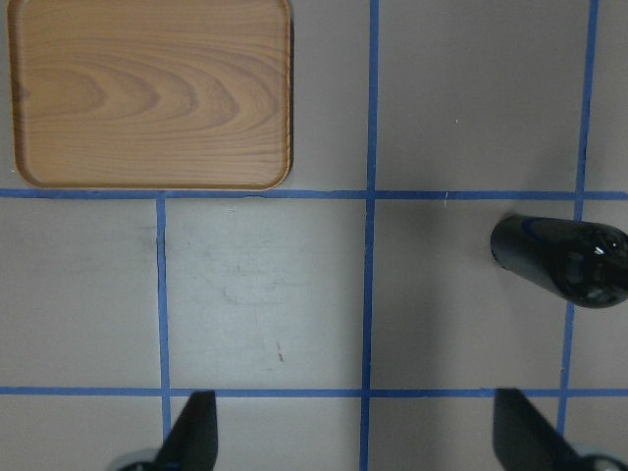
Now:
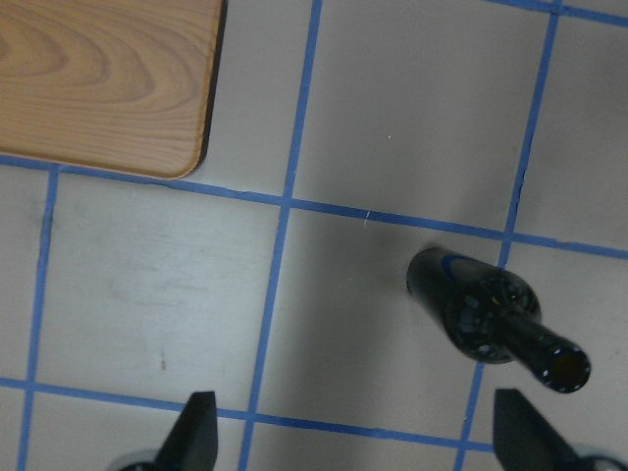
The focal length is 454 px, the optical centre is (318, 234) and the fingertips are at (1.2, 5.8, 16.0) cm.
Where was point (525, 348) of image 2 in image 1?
out of view
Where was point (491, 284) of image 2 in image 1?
[589, 237]
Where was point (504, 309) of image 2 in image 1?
[610, 257]
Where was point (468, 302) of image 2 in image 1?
[572, 257]
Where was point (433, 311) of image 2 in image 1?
[532, 271]
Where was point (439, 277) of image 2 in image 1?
[527, 240]
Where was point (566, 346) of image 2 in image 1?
out of view
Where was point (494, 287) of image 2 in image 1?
[593, 239]
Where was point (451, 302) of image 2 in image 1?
[556, 259]
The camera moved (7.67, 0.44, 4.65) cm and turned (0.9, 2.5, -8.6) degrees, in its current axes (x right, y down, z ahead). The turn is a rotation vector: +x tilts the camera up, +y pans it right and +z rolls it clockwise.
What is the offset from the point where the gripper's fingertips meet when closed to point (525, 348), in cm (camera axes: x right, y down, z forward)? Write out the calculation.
Match in image 1: out of view, so can't triangulate
Estimated depth ≈ 26.5 cm
Right of the camera = (x - centre x) · depth / focal length = (525 - 318) · 26.5 / 454 = 12.1 cm
Down from the camera = (y - centre y) · depth / focal length = (348 - 234) · 26.5 / 454 = 6.7 cm
Offset = (right, down, depth) - fingertips = (12.1, 6.7, 26.5) - (1.2, 5.8, 16.0) = (10.9, 0.9, 10.5) cm
If I closed now, would that point be between the fingertips? no
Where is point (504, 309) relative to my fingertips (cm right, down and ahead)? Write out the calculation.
Match in image 1: (610, 257)
Lens distortion: small
Corrected for the turn = (610, 257) rotated by (-0.9, -2.5, 8.6) degrees = (576, 304)
Shift in x = 576 - 504 = 72 px
Pixels from centre = 576 - 318 = 258 px
Depth = (focal length · move right - pixels from centre · move ahead) / shift = (454 · 7.67 - 258 · 4.65) / 72 = (3482.18 - 1199.7) / 72 = 2282.48 / 72 = 31.7 cm
Right of the camera = (x - centre x) · depth / focal length = (504 - 318) · 31.7 / 454 = 13.0 cm
Down from the camera = (y - centre y) · depth / focal length = (309 - 234) · 31.7 / 454 = 5.2 cm
Offset = (right, down, depth) - fingertips = (13.0, 5.2, 31.7) - (1.2, 5.8, 16.0) = (11.8, -0.6, 15.7) cm
If I closed now, would that point be between the fingertips? no
